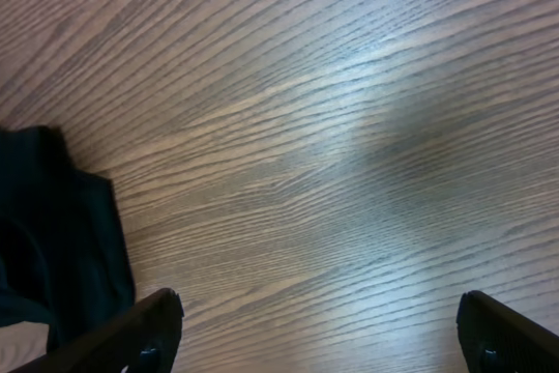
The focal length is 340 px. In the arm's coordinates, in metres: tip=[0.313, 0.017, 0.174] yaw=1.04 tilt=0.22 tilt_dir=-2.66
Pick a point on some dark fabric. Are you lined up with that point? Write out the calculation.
Dark fabric: pixel (60, 269)
Where the gripper would land: (363, 159)
Error right in the image ≈ -0.284 m
Error up in the image ≈ -0.116 m
Image right, in the arm's axes = (cos(yaw), sin(yaw)) = (cos(1.04), sin(1.04)) = (0.506, 0.862)
Image up, in the arm's axes = (-sin(yaw), cos(yaw)) = (-0.862, 0.506)
Move = error right * image right + error up * image up = -0.284 * (0.506, 0.862) + (-0.116) * (-0.862, 0.506) = (-0.044, -0.304) m
Target = tip + move = (0.313, 0.017) + (-0.044, -0.304) = (0.269, -0.287) m
Distance to move = sqrt((-0.044)^2 + (-0.304)^2) = 0.307 m
Lined up (within 0.02 m)? 0.307 >= 0.02, so no
